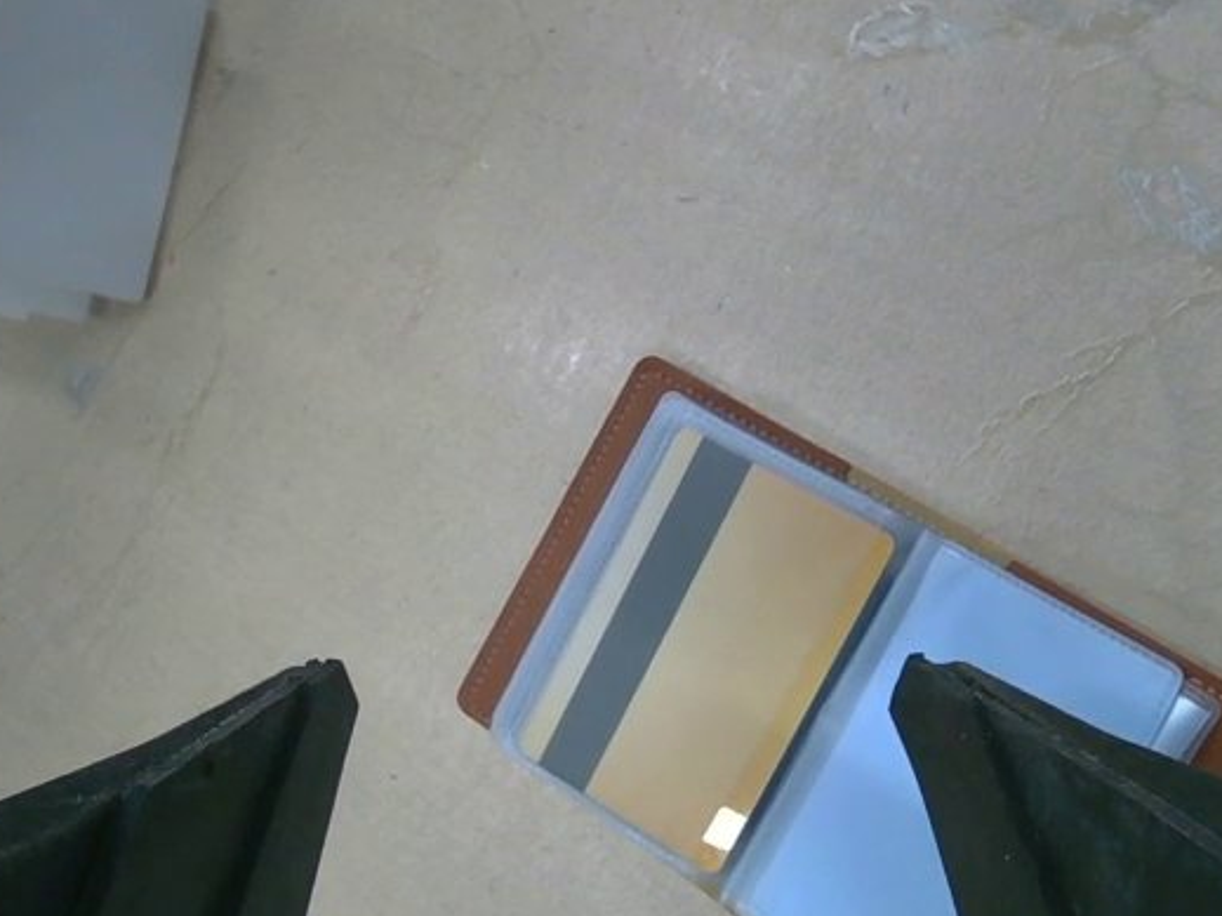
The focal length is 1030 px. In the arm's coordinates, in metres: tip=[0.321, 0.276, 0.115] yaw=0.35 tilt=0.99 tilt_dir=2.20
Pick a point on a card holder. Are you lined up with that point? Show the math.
Card holder: at (568, 566)
Going straight down, the gripper lands at: (778, 622)
Gap right in the picture ≈ -0.059 m
Gap up in the picture ≈ 0.013 m
Picture right, in the arm's axes = (cos(yaw), sin(yaw)) = (cos(0.35), sin(0.35)) = (0.939, 0.343)
Picture up, in the arm's axes = (-sin(yaw), cos(yaw)) = (-0.343, 0.939)
Move = gap right × picture right + gap up × picture up = -0.059 × (0.939, 0.343) + 0.013 × (-0.343, 0.939) = (-0.060, -0.008) m
Goal = tip + move = (0.321, 0.276) + (-0.060, -0.008) = (0.261, 0.268) m
Distance to move = √((-0.060)² + (-0.008)²) = 0.061 m
Lined up (within 0.02 m)? 0.061 ≥ 0.02, so no
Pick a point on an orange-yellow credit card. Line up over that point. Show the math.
Orange-yellow credit card: at (721, 636)
Going straight down, the gripper lands at: (778, 622)
Gap right in the picture ≈ -0.012 m
Gap up in the picture ≈ -0.003 m
Picture right, in the arm's axes = (cos(yaw), sin(yaw)) = (cos(0.35), sin(0.35)) = (0.939, 0.343)
Picture up, in the arm's axes = (-sin(yaw), cos(yaw)) = (-0.343, 0.939)
Move = gap right × picture right + gap up × picture up = -0.012 × (0.939, 0.343) + (-0.003) × (-0.343, 0.939) = (-0.010, -0.007) m
Goal = tip + move = (0.321, 0.276) + (-0.010, -0.007) = (0.311, 0.269) m
Distance to move = √((-0.010)² + (-0.007)²) = 0.012 m
Lined up already (within 0.02 m)? 0.012 < 0.02, so yes
